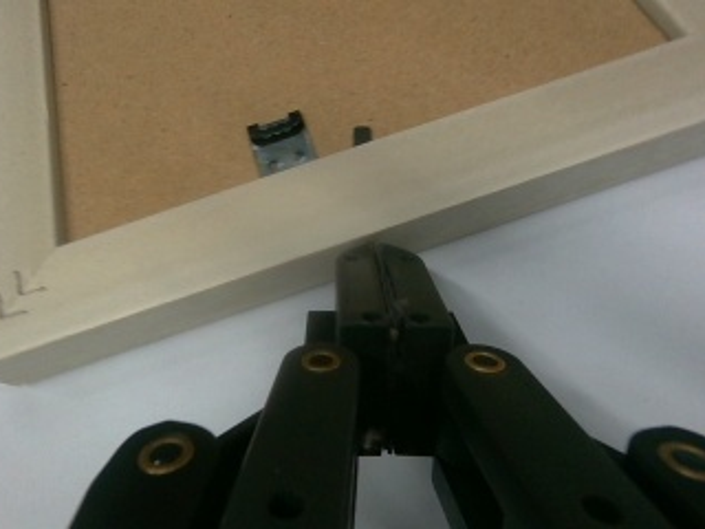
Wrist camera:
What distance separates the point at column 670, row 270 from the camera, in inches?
about 5.2 in
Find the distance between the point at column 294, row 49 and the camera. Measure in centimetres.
about 17.5 cm
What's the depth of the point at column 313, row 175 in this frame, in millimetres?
about 123 mm
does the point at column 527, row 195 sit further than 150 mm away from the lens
no
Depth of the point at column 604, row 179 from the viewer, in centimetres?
about 12.8 cm
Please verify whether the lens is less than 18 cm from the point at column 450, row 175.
yes
